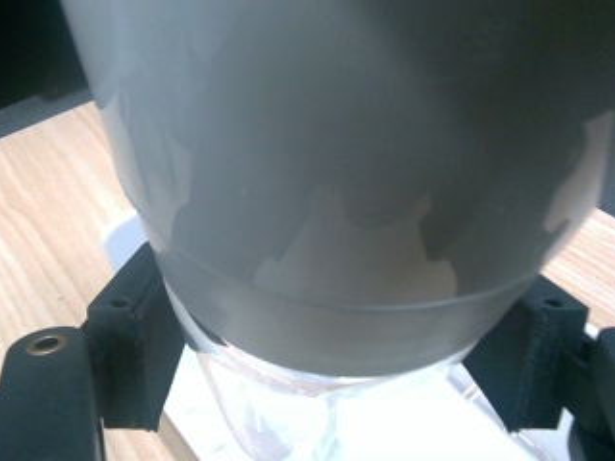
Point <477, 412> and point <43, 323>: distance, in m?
0.270 metres

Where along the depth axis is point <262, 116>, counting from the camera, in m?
0.038 metres

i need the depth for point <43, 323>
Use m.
0.258 metres

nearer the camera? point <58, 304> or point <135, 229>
point <135, 229>

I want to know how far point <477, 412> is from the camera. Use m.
0.237 metres

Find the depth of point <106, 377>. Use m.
0.069 metres

